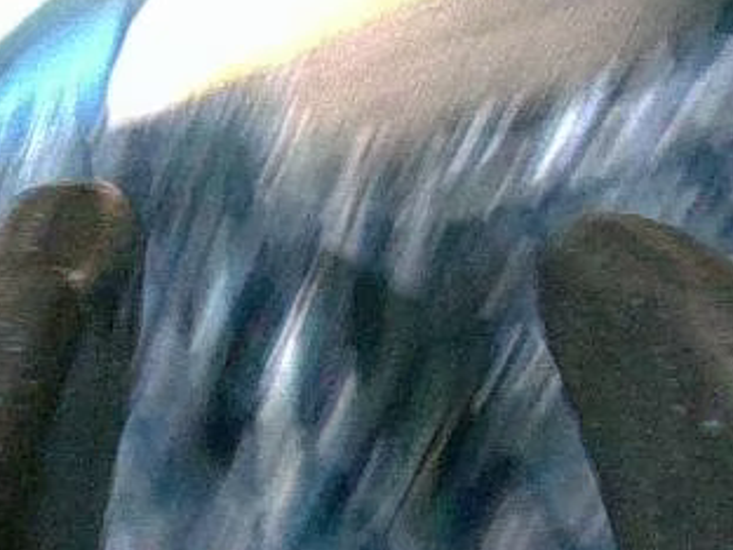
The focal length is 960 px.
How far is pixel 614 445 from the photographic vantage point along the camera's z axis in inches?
3.38

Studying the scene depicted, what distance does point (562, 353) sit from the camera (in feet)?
0.325

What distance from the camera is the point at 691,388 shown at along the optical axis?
0.236 ft

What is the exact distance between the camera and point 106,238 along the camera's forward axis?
0.274 ft

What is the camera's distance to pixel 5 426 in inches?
2.38

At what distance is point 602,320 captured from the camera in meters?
0.088

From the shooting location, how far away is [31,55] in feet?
1.063
